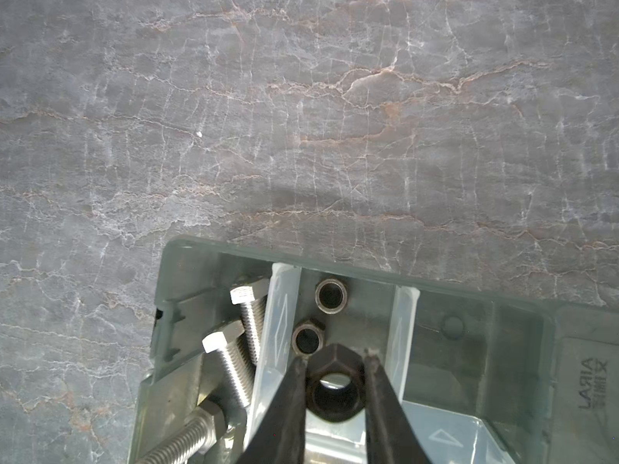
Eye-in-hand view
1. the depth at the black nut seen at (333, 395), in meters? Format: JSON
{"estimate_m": 0.092}
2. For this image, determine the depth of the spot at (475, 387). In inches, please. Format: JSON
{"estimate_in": 6.0}
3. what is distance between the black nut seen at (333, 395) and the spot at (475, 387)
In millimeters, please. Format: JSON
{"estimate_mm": 116}
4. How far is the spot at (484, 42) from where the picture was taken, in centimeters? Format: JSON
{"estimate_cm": 16.4}
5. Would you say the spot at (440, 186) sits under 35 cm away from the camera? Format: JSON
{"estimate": true}
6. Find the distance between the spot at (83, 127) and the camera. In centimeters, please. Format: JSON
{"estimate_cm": 22.2}
